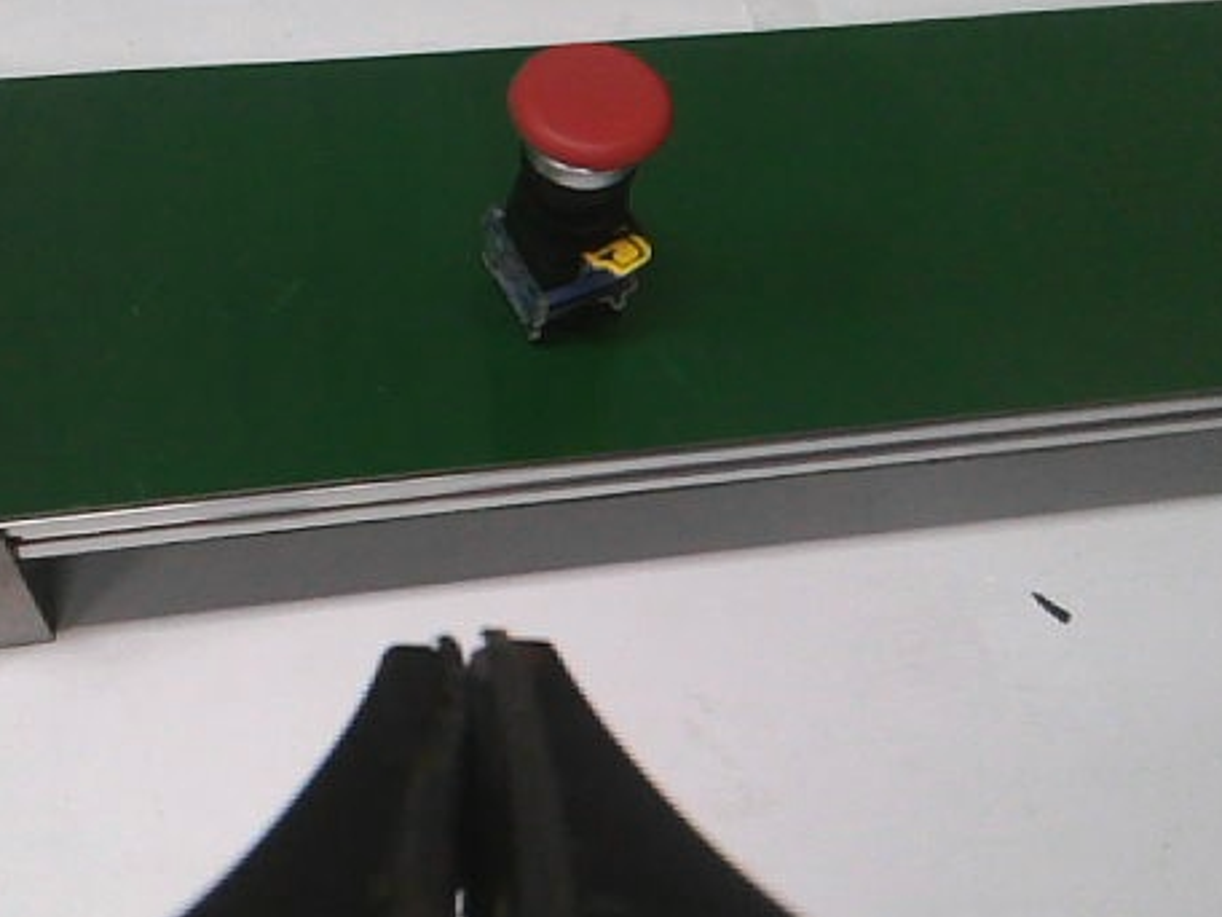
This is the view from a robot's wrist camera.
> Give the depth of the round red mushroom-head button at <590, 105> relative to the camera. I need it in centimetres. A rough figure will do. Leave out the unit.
31
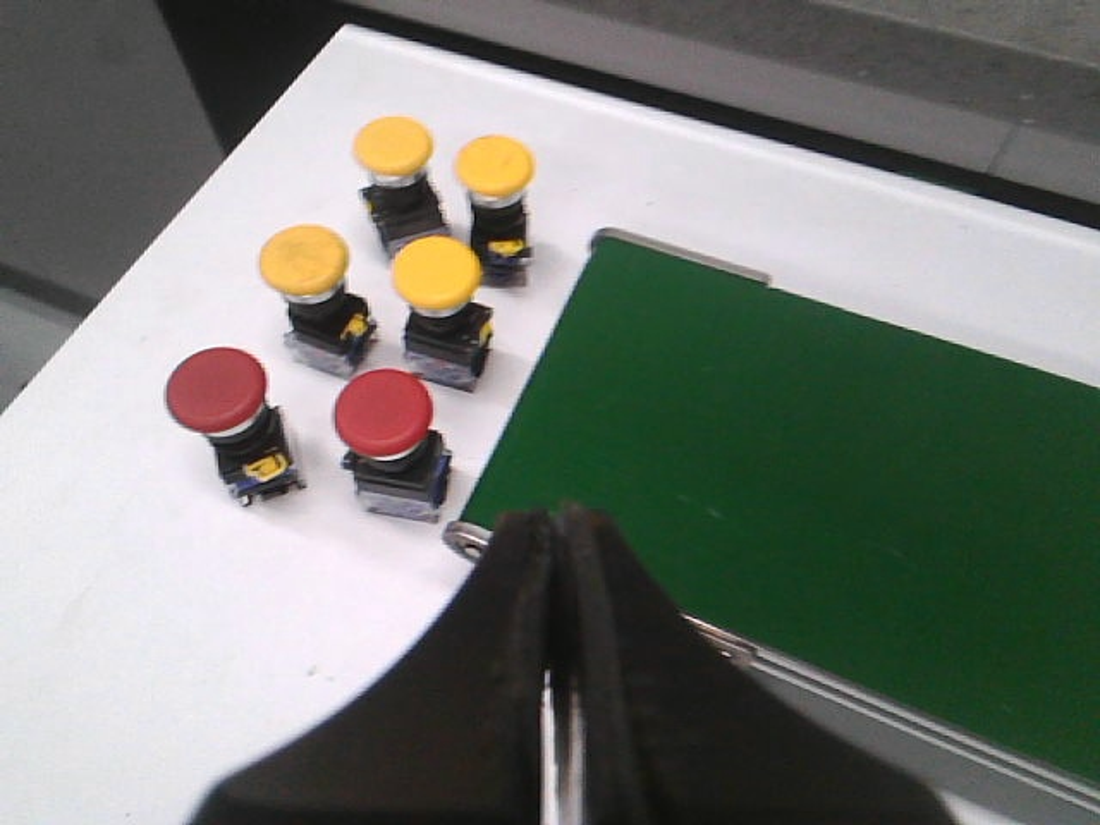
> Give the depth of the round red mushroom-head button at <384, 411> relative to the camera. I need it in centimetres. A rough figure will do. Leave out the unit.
32
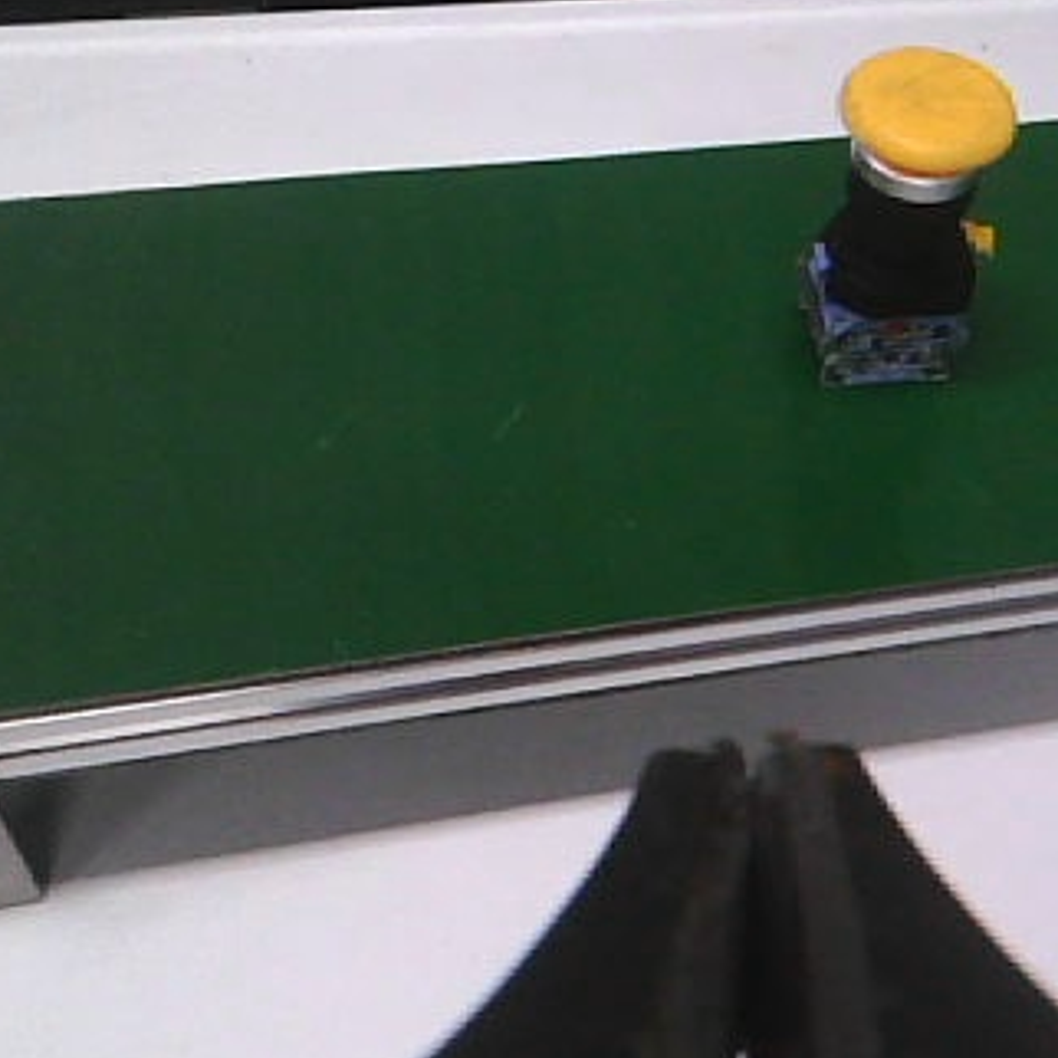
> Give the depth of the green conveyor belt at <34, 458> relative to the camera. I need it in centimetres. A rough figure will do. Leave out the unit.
35
